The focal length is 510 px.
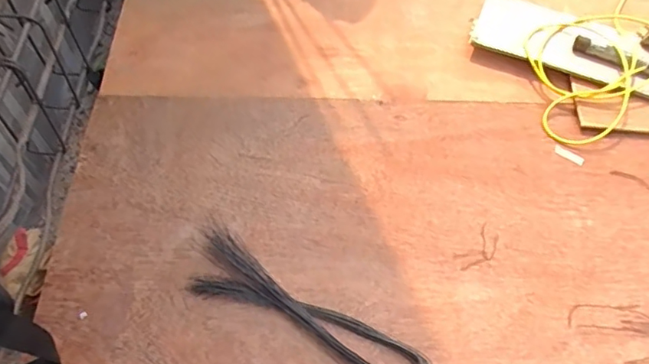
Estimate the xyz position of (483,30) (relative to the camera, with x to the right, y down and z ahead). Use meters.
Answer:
(0.372, -0.357, 1.233)

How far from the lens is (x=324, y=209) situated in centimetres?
98.0

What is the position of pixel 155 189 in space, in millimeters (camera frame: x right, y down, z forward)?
(-340, 15, 998)

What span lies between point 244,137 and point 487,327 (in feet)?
1.970

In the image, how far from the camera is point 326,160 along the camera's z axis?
1.047 m

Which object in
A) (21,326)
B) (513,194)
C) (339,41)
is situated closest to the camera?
(21,326)

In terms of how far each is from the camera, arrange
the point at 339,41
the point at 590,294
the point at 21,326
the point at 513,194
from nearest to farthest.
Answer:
1. the point at 21,326
2. the point at 590,294
3. the point at 513,194
4. the point at 339,41

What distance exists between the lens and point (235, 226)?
0.955 metres

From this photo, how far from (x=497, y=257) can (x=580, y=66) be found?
0.531 metres

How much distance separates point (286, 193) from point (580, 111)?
661 mm

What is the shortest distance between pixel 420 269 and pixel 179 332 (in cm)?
43.8

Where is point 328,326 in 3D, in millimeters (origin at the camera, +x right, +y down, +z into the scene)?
(6, 244, 850)

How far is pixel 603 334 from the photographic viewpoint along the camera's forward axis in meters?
0.874

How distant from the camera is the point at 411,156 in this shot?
3.483ft

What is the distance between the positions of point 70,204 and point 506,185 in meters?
0.878

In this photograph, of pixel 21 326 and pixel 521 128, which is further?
pixel 521 128

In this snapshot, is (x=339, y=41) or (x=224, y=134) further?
(x=339, y=41)

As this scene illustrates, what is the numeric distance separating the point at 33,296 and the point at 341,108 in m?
0.738

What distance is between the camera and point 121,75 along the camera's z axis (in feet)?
3.911

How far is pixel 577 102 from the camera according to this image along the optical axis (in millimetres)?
1143

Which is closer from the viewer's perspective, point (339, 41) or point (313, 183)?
point (313, 183)

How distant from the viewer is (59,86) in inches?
47.06

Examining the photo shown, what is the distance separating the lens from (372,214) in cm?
97.7
